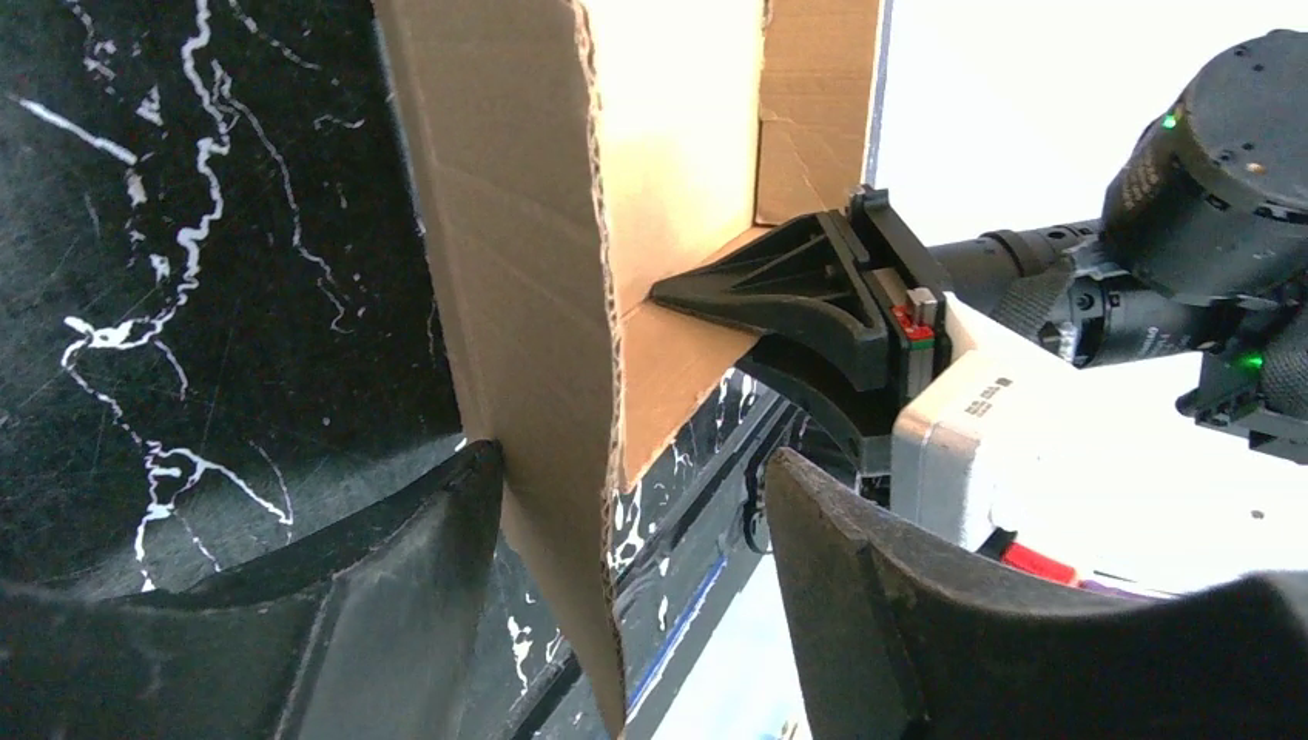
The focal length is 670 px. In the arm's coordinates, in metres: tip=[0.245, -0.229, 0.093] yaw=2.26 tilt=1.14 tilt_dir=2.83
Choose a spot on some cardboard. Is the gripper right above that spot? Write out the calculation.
Cardboard: pixel (574, 170)
Where the gripper would land: (384, 390)
Gap right in the picture ≈ -0.030 m, ignoring height (the point only appears right of the landing spot because of the viewpoint)
Gap up in the picture ≈ 0.062 m
Picture right, in the arm's axes = (cos(yaw), sin(yaw)) = (cos(2.26), sin(2.26)) = (-0.636, 0.772)
Picture up, in the arm's axes = (-sin(yaw), cos(yaw)) = (-0.772, -0.636)
Move = gap right · picture right + gap up · picture up = -0.030 · (-0.636, 0.772) + 0.062 · (-0.772, -0.636) = (-0.029, -0.063) m
New position = tip + move = (0.245, -0.229) + (-0.029, -0.063) = (0.216, -0.292) m
Length of the move = √((-0.029)² + (-0.063)²) = 0.069 m
Lined up (within 0.02 m)? 0.069 ≥ 0.02, so no
